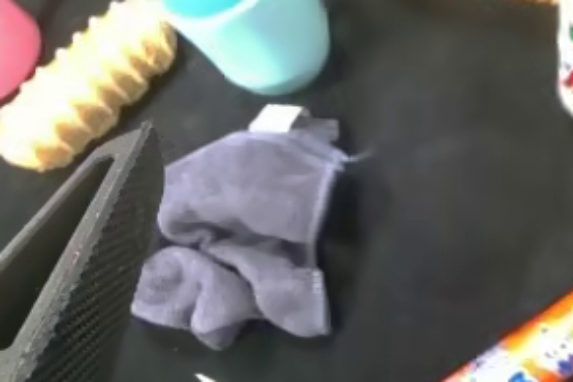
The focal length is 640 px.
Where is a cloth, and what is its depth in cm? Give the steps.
Position in the image: (235, 274)
Edges: (228, 343), (248, 133)
Size in pixels = √((248 − 228)² + (343 − 133)²) = 211 px
True size ≈ 11.3 cm
Depth = focal length × true size / size in pixels = 640 × 11.3 / 211 = 34.3 cm
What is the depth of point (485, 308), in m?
0.318
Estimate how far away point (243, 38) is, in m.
0.336
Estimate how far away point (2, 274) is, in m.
0.090
